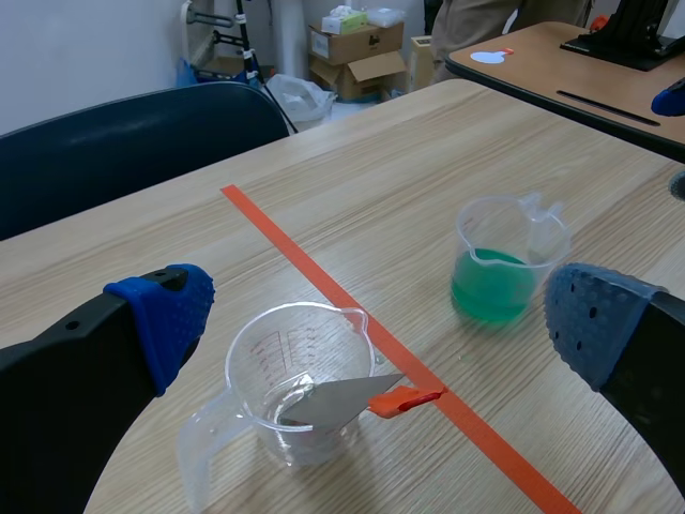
From where the picture was taken, pixel (x=543, y=116) is about 69.6 centimeters away.
The estimated distance from pixel (x=543, y=116) to pixel (x=24, y=387) is 78.4 centimeters.
The estimated depth of pixel (x=529, y=305) from the camera is 40.4 centimeters.
